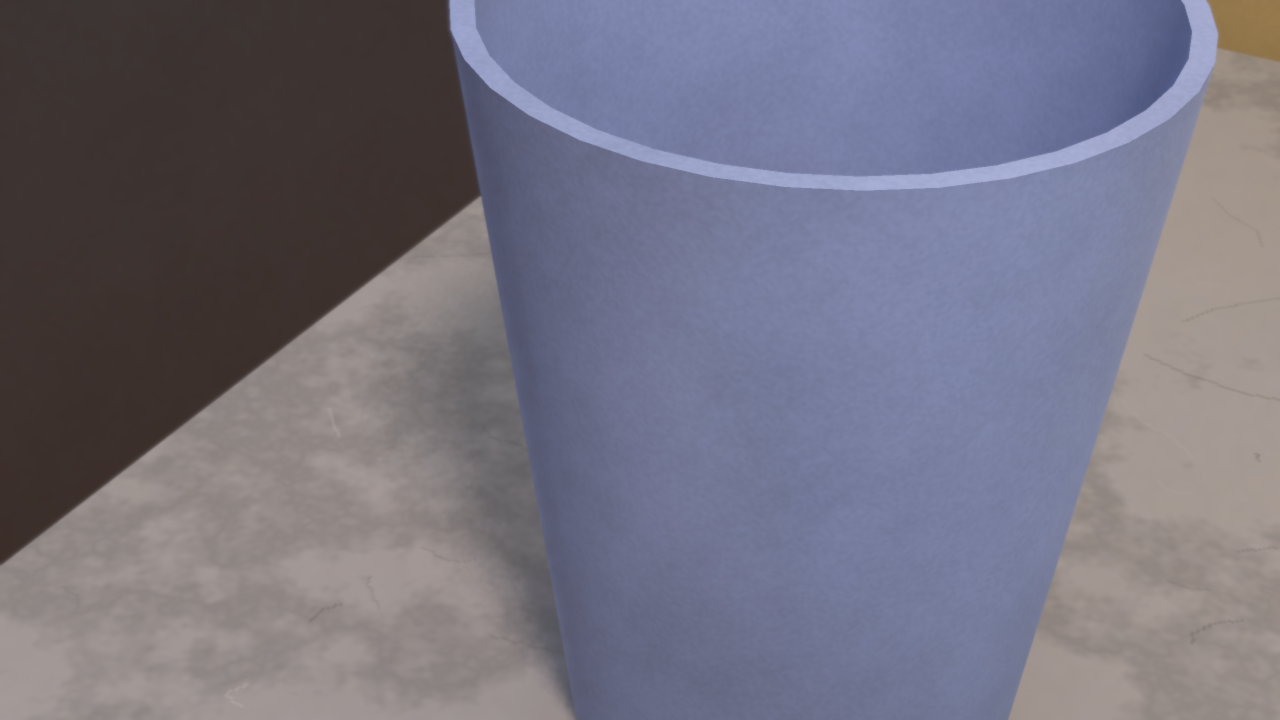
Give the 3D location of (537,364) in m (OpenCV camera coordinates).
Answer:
(-0.013, 0.001, 0.270)

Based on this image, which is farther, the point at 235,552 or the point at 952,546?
the point at 235,552

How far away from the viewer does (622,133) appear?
30.9 centimetres

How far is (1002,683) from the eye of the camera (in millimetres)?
297

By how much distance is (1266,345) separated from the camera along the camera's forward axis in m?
0.405

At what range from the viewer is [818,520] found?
260mm

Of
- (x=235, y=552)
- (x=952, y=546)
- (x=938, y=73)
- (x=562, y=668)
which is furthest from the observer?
(x=235, y=552)

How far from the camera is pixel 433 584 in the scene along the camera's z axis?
1.136 feet

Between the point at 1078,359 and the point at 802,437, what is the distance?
0.035 metres

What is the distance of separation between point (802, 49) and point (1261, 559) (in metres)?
0.115

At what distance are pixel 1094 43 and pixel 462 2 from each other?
84 mm

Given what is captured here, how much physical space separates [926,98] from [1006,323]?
0.244ft

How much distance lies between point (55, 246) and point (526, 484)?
1.212ft

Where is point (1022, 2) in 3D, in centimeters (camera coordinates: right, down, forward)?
(5.2, -4.8, 29.7)

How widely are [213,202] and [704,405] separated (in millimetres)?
534

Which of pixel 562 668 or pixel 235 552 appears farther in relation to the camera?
pixel 235 552

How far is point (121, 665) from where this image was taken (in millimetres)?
330

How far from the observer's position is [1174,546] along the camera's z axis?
1.166 feet

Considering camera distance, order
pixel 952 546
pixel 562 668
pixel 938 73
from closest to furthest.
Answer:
pixel 952 546 < pixel 938 73 < pixel 562 668

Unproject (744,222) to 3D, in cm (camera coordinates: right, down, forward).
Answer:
(1.1, -1.5, 23.3)

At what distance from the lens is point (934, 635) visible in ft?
0.909

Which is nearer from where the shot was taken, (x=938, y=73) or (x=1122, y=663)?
(x=938, y=73)

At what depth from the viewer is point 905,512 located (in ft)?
0.853
